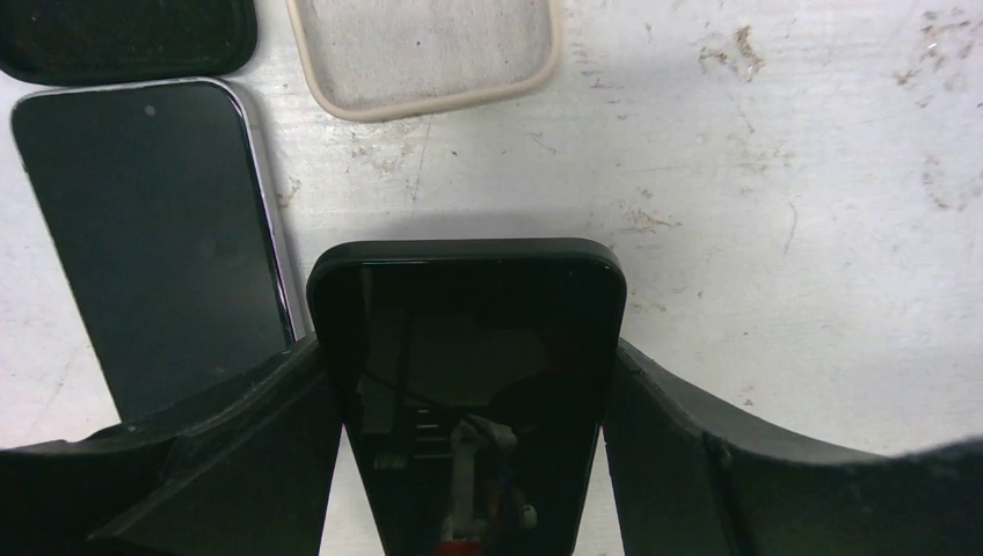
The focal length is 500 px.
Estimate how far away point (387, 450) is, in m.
0.154
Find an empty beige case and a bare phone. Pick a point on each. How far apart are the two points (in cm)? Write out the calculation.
Empty beige case: at (424, 52), depth: about 15.4 cm
Bare phone: at (151, 232), depth: about 16.0 cm
Difference across the image: about 10.4 cm
Depth difference = 16.0 - 15.4 = 0.6 cm
Distance = sqrt(difference across the image^2 + depth difference^2) = sqrt(10.4^2 + 0.6^2) = 10.4 cm
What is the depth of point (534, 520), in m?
0.169
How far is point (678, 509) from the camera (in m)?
0.080
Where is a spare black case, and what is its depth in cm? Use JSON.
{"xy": [115, 35], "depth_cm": 14.4}
